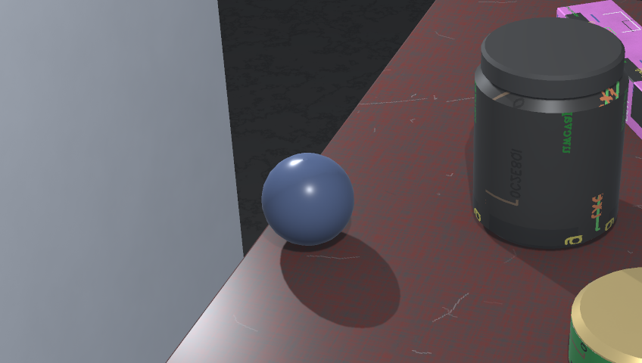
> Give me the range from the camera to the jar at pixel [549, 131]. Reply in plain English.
Maybe 68.9 cm.
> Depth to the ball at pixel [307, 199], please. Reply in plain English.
Somewhere near 71.7 cm.
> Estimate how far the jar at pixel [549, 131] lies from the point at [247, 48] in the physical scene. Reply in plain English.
~217.2 cm
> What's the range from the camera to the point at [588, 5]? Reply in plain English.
Roughly 94.3 cm.
